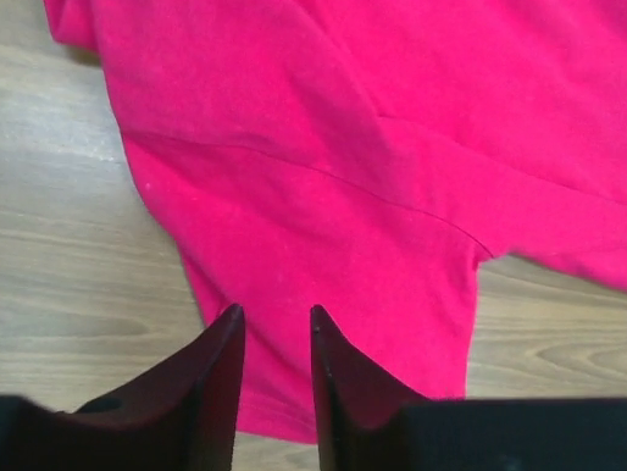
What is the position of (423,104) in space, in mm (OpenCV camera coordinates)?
(60, -71, 265)

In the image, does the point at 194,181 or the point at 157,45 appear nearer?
the point at 157,45

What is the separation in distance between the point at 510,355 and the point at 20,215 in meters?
0.291

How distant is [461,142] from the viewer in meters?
0.277

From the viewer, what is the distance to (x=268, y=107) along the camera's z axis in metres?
0.225

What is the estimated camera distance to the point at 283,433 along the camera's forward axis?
26.0cm

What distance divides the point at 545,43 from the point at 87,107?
25.5cm

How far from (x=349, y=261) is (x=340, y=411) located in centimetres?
19.1

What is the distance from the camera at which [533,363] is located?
0.315 meters

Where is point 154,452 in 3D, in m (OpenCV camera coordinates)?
(-0.019, 0.026, 0.055)

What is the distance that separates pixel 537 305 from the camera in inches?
12.26

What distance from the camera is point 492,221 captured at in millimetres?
282

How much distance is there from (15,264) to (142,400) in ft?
0.583

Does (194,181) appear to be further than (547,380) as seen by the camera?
No

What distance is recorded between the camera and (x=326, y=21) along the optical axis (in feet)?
0.805

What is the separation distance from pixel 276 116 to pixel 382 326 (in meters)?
0.130

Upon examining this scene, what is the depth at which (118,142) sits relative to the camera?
22.3 cm

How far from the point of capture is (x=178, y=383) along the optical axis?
0.083 metres

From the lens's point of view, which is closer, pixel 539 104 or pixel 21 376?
pixel 21 376

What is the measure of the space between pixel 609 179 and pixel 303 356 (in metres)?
0.231

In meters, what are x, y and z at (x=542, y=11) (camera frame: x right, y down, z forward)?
(0.131, -0.128, 0.282)

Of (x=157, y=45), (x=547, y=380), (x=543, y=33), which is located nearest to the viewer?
(x=157, y=45)

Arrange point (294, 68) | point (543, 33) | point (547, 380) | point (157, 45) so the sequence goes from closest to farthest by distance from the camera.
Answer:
point (157, 45) < point (294, 68) < point (543, 33) < point (547, 380)
